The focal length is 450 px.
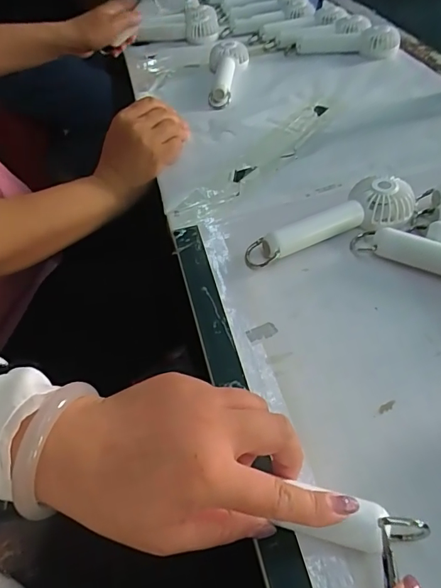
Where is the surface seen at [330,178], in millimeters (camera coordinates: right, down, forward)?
(116, -122, 479)

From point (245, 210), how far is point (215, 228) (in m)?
0.043

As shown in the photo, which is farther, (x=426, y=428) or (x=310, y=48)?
(x=310, y=48)

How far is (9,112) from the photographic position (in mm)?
1111

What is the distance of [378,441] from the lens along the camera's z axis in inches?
11.38

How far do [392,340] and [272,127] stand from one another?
13.17 inches

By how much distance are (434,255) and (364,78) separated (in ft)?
1.255

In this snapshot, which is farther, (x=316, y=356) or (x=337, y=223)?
(x=337, y=223)

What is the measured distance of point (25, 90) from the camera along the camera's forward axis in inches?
41.49

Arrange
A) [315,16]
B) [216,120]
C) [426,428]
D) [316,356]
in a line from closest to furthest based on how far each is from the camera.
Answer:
[426,428] → [316,356] → [216,120] → [315,16]

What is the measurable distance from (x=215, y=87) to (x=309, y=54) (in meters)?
0.193

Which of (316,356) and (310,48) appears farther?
(310,48)

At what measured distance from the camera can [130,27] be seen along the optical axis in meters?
0.690

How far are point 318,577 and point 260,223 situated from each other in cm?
29.8

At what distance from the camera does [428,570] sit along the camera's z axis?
0.791 feet

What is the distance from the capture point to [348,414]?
30.2 centimetres

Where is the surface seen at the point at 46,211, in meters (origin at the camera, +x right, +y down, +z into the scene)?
(-0.171, -0.081, 0.447)

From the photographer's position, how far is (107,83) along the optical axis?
1.092 m

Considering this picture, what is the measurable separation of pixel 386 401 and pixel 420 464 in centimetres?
4.4

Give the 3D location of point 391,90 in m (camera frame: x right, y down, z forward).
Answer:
(0.225, -0.267, 0.596)

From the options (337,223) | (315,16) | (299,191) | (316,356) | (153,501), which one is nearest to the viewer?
(153,501)

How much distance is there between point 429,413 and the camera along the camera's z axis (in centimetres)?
29.7

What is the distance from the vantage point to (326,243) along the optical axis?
0.412 metres
